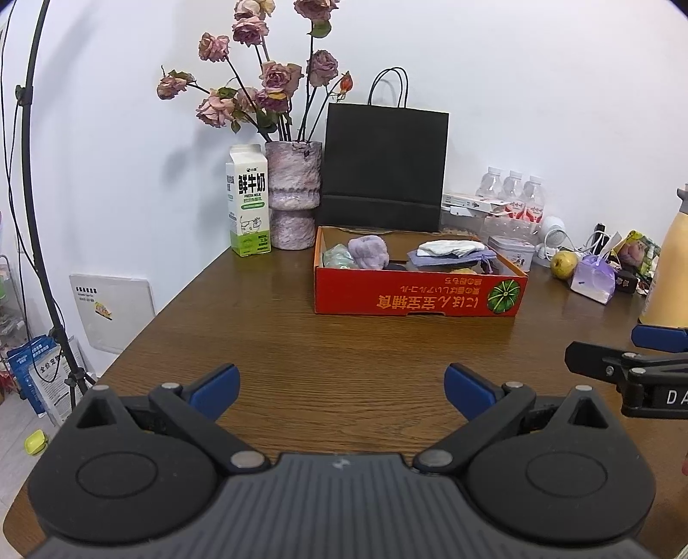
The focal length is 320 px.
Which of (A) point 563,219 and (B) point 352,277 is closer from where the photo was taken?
(B) point 352,277

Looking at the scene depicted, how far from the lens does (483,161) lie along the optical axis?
2.307ft

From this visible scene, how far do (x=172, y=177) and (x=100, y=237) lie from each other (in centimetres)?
37.3

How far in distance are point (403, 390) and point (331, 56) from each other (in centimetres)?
56.4

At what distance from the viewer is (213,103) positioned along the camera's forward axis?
473mm

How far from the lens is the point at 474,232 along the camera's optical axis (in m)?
0.682

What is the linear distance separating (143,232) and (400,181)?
750 mm

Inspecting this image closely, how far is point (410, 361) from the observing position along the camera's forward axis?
362mm

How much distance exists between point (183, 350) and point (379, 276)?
27.2 centimetres

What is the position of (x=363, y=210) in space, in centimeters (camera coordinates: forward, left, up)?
(66.6, -4.5, 16.1)

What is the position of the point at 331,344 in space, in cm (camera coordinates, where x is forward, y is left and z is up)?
(38.9, 1.4, -7.1)

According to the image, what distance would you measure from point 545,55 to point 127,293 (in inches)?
57.38

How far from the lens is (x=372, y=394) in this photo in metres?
0.310

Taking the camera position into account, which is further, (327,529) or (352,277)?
(352,277)

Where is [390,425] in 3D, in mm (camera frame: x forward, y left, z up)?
(273, -44, -127)

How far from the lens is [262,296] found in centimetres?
49.5

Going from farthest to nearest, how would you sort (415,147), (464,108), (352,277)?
(464,108), (415,147), (352,277)

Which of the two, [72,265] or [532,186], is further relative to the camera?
[72,265]

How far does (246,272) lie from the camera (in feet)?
1.903

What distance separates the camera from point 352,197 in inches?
25.87

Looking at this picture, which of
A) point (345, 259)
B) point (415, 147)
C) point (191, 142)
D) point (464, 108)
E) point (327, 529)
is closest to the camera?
point (327, 529)

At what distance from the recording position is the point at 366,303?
44.6 centimetres

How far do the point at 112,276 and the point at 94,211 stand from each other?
233 millimetres
